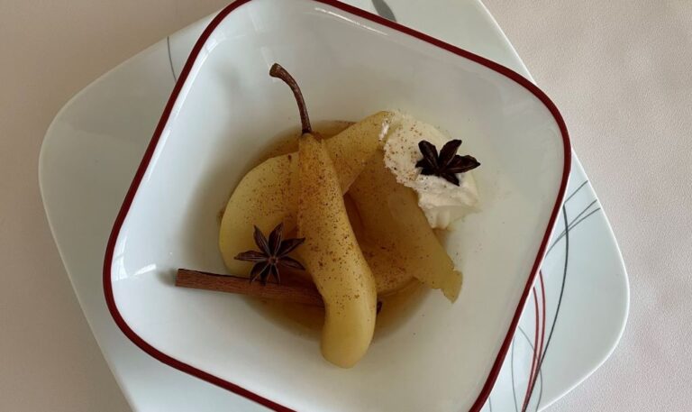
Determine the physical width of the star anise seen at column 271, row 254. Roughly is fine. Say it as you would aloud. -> Three centimetres.
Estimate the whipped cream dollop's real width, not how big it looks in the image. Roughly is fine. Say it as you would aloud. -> Three centimetres.
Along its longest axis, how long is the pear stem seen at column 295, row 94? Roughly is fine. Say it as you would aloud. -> Three centimetres.
